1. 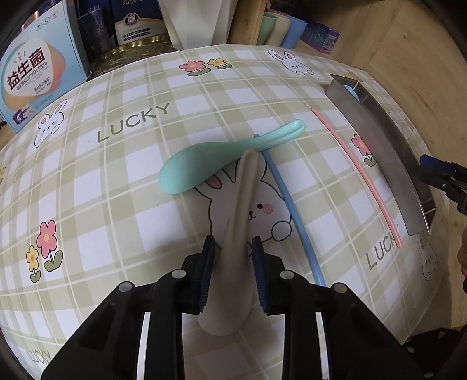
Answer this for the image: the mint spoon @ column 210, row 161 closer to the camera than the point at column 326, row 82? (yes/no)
yes
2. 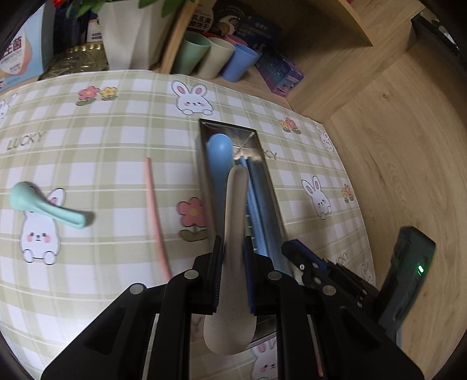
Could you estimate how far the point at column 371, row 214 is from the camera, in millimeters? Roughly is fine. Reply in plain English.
The camera sees the point at column 371, row 214 at a depth of 426 mm.
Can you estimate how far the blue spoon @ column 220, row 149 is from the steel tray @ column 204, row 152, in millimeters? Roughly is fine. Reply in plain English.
The straight-line distance between the steel tray @ column 204, row 152 and the blue spoon @ column 220, row 149 is 37 mm.
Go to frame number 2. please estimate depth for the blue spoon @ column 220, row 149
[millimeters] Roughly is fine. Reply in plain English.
The blue spoon @ column 220, row 149 has a depth from the camera of 241 mm.
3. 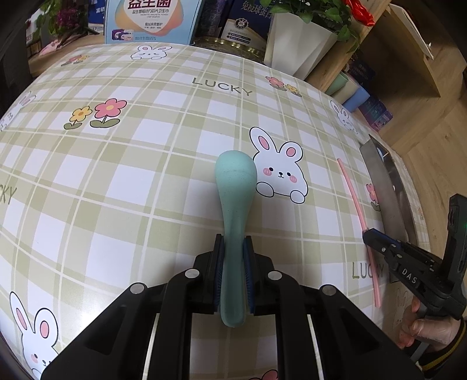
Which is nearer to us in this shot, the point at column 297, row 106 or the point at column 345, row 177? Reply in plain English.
Checking the point at column 297, row 106 against the point at column 345, row 177, the one with less depth is the point at column 345, row 177.
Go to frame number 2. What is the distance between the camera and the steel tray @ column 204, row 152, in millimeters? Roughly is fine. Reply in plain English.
In camera coordinates, the steel tray @ column 204, row 152 has a depth of 210 mm.
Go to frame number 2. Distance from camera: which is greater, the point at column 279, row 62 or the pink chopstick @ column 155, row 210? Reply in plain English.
Of the pair the point at column 279, row 62 and the pink chopstick @ column 155, row 210, the one farther out is the point at column 279, row 62.
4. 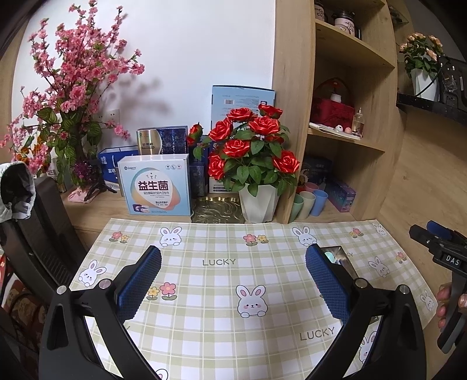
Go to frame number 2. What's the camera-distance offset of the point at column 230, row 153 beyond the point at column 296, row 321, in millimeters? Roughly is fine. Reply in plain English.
From the camera, the point at column 230, row 153 is more distant than the point at column 296, row 321 by 199 mm.
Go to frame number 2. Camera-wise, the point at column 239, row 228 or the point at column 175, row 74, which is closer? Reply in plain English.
Comparing the point at column 239, row 228 and the point at column 175, row 74, the smaller distance from the camera belongs to the point at column 239, row 228.
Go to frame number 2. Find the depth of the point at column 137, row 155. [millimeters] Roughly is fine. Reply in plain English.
The point at column 137, row 155 sits 208 mm from the camera.
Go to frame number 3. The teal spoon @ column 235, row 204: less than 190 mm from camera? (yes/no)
yes
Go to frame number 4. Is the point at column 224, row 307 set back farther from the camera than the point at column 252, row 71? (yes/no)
no
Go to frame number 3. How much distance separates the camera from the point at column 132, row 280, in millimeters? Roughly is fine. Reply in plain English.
The point at column 132, row 280 lies at roughly 99 mm from the camera.
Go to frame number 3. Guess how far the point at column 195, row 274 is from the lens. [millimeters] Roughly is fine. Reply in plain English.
The point at column 195, row 274 sits 74 mm from the camera.
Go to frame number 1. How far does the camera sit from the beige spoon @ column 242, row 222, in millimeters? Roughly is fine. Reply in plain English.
From the lens, the beige spoon @ column 242, row 222 is about 138 mm away.
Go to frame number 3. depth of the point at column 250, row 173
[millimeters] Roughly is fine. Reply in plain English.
The point at column 250, row 173 appears at a camera distance of 145 mm.
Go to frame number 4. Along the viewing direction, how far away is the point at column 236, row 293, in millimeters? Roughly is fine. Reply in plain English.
The depth of the point at column 236, row 293 is 395 mm.
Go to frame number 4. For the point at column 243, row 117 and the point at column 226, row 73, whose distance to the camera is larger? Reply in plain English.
From the camera's viewpoint, the farther of the point at column 243, row 117 and the point at column 226, row 73 is the point at column 226, row 73.
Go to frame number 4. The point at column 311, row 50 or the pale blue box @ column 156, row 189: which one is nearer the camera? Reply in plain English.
Weighing the point at column 311, row 50 against the pale blue box @ column 156, row 189 for camera distance, the nearer is the point at column 311, row 50.
